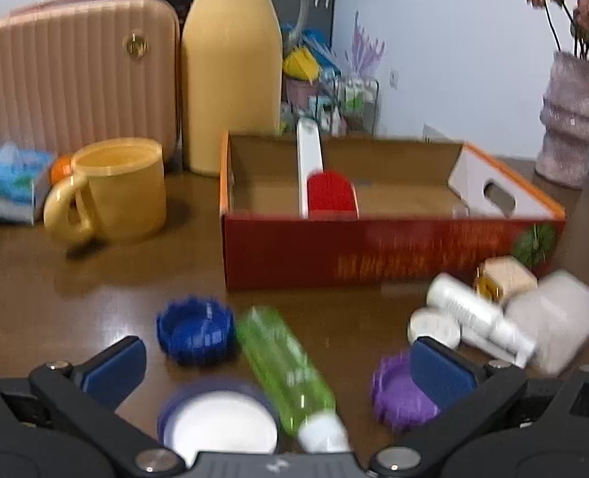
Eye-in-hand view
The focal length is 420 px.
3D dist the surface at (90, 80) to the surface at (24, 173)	5.7 inches.
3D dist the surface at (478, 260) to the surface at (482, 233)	1.2 inches.
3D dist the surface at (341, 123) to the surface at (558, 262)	73.4 inches.
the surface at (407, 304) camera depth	13.0 inches.
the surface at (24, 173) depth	15.1 inches.
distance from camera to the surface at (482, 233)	12.9 inches.
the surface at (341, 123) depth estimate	84.7 inches.
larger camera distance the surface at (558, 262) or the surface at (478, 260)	The surface at (558, 262).
